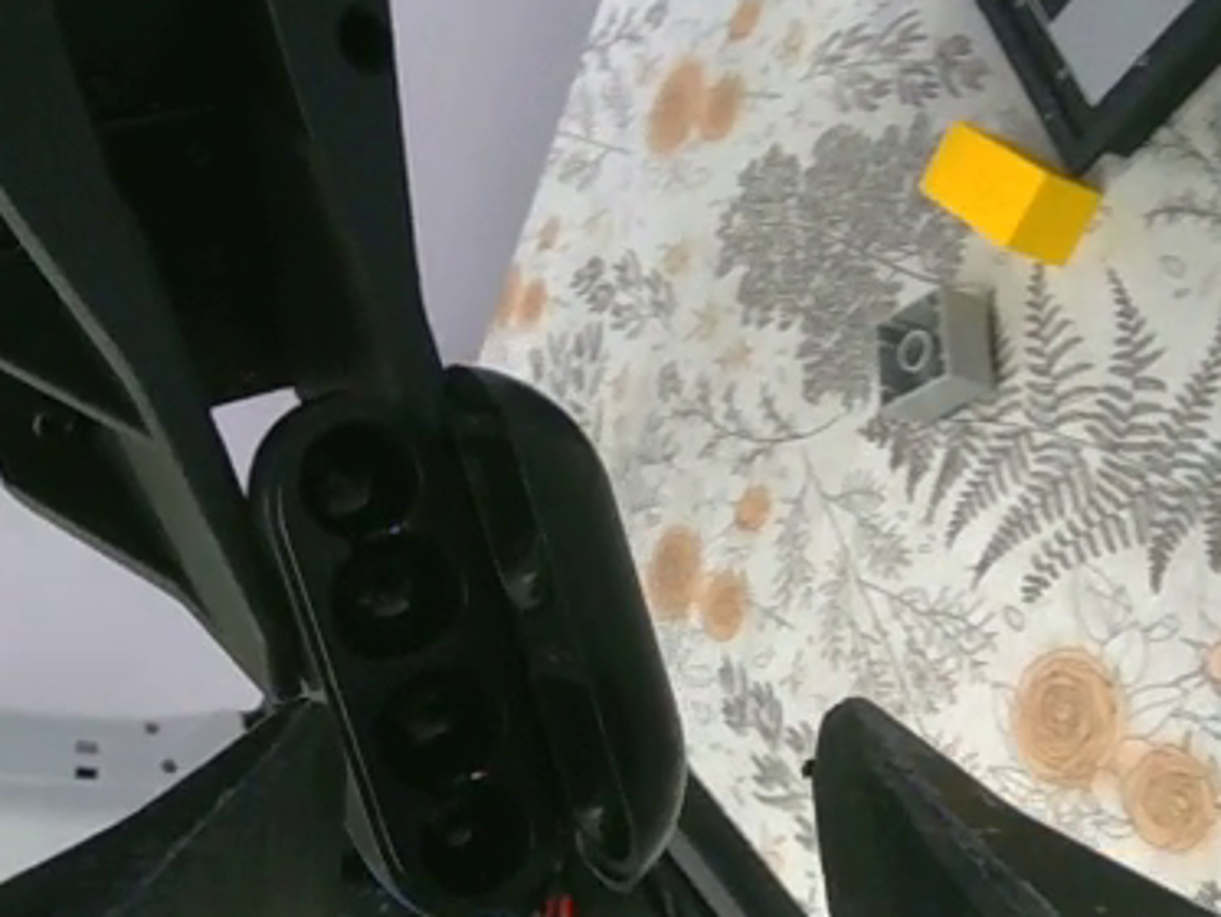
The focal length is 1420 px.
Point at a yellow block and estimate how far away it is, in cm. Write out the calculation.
Position in the image: (993, 188)
Opposite edges: (933, 157), (1081, 234)
Apparent size = √((1081 − 933)² + (234 − 157)²) = 167 px
Real size ≈ 5.3 cm
Depth = focal length × real size ÷ apparent size = 1420 × 5.3 ÷ 167 = 45.1 cm
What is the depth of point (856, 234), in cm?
51.6
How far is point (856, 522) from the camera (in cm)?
49.1
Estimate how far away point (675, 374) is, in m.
0.611
